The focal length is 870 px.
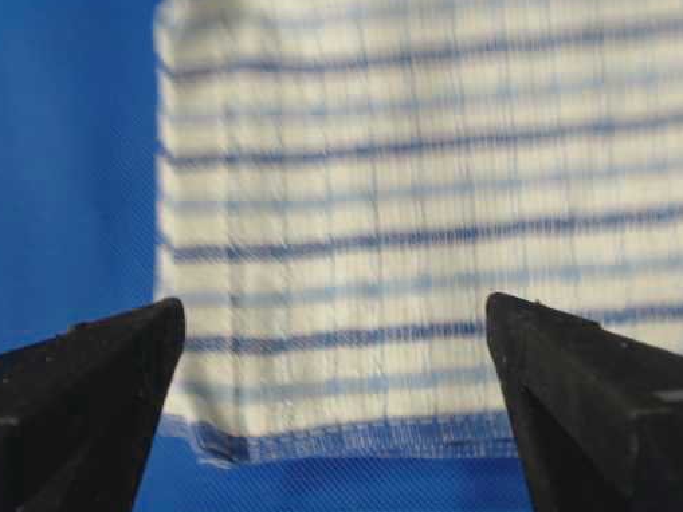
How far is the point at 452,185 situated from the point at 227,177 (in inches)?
2.45

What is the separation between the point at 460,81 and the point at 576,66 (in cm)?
3.2

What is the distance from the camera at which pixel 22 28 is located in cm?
27.4

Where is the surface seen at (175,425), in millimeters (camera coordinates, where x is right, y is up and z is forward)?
(-44, -45, 228)

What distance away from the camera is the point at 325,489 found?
0.228 meters

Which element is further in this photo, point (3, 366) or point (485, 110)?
point (485, 110)

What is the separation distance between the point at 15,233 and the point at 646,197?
178 mm

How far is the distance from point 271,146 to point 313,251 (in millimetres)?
33

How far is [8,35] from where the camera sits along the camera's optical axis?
0.274 m

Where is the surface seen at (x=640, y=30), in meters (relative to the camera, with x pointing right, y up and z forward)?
(0.082, 0.062, 0.240)

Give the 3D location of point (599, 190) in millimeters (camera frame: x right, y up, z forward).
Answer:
(68, 17, 232)

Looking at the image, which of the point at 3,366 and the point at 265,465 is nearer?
the point at 3,366

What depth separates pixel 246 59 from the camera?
0.819ft

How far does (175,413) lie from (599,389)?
5.72 inches

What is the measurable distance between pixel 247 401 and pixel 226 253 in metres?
0.041

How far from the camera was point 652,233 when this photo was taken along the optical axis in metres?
0.226

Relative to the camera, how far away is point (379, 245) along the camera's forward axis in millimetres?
236

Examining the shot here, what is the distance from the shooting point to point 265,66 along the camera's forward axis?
0.819ft

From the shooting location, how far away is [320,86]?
24.8cm

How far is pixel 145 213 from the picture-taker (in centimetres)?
25.3

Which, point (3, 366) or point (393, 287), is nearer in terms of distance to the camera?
point (3, 366)
